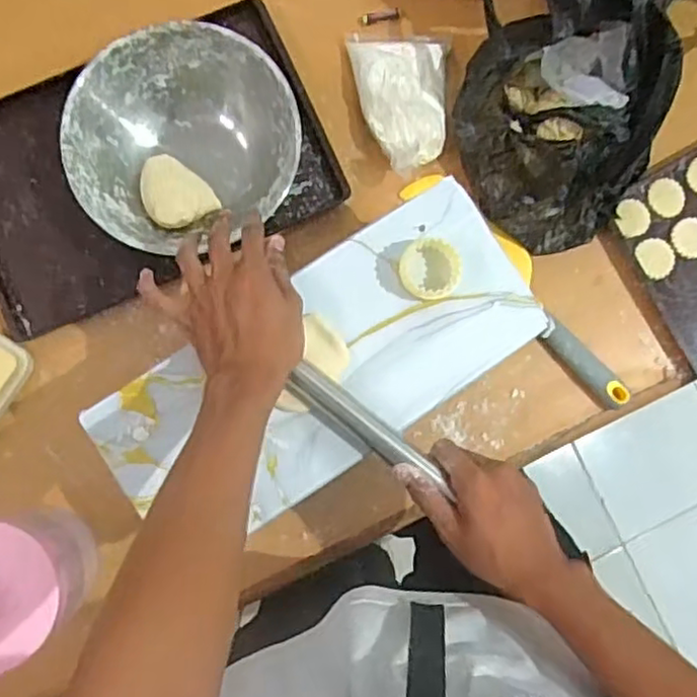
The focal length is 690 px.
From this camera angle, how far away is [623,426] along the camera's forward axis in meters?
1.467

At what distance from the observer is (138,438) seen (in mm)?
562

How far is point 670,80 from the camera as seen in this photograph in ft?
2.061

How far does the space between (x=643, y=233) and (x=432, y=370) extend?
12.50 inches

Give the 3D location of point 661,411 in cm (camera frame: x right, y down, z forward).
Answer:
(66.5, 13.5, 147.1)

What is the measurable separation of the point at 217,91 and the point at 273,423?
1.206 ft

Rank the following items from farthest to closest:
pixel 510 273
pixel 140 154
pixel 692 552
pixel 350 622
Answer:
1. pixel 692 552
2. pixel 140 154
3. pixel 510 273
4. pixel 350 622

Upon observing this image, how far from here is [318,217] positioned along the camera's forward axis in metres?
0.733

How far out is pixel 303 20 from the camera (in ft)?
2.479

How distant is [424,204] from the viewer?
0.596 meters

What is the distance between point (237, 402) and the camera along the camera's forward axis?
47.0 centimetres

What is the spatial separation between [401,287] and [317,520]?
0.906 feet

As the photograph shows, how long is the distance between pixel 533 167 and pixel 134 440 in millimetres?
452

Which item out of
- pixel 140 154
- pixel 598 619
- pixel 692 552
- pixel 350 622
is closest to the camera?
pixel 598 619

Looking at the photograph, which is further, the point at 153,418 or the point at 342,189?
the point at 342,189

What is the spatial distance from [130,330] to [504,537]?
0.429 metres

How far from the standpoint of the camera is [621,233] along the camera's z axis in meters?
0.727

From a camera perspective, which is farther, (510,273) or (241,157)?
(241,157)

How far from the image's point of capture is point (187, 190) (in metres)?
0.695

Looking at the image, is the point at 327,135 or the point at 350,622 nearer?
the point at 350,622

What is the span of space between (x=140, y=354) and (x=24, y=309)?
0.124 meters

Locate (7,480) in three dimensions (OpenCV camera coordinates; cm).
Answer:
(-34.4, 13.3, 69.7)

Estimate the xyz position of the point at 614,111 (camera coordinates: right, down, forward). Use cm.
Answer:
(25.2, -22.4, 65.5)
